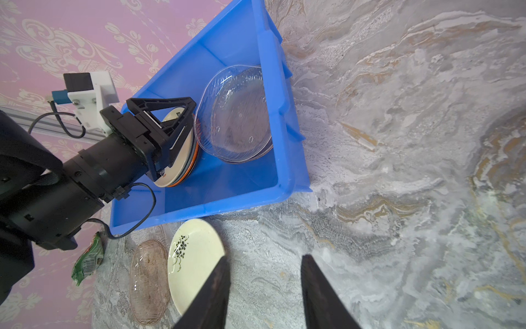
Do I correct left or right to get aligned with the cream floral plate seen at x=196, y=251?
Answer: left
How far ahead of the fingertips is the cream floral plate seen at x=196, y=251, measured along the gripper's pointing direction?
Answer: about 0.170 m
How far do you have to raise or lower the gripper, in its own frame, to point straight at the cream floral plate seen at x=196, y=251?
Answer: down by 0.203 m
